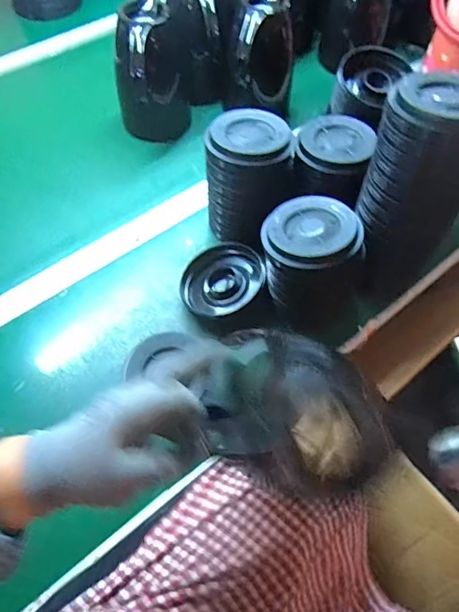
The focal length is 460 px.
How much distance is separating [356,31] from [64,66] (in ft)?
2.065

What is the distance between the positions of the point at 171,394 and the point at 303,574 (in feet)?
0.848

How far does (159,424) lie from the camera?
1.013 ft

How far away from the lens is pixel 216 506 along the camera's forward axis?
46.6cm

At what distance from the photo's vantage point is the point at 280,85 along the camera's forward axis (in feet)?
2.730

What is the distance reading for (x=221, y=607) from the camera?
417 millimetres

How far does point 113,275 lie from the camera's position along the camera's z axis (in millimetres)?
700

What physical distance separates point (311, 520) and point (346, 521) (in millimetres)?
65

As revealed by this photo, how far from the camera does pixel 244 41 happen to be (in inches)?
28.25

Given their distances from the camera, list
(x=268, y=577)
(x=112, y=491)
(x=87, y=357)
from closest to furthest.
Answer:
(x=112, y=491) < (x=268, y=577) < (x=87, y=357)

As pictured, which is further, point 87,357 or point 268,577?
point 87,357

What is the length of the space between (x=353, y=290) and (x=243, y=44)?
42.4 cm

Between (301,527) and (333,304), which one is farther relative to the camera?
(333,304)

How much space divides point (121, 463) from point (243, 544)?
0.666 ft

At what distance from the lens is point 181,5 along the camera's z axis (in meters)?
0.772

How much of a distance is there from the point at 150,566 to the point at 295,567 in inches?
5.49

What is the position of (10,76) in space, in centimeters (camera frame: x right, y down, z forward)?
(-47.9, -50.2, 99.7)

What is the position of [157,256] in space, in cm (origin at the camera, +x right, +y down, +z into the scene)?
(-11.3, -7.9, 72.0)

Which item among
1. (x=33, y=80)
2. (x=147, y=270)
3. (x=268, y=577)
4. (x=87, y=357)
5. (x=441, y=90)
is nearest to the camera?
(x=268, y=577)

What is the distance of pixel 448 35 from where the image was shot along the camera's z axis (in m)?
0.819

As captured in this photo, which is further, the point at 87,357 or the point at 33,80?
the point at 33,80

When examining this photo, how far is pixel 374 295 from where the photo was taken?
654 mm

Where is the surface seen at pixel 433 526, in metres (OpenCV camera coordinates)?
(0.259, 0.280, 0.581)
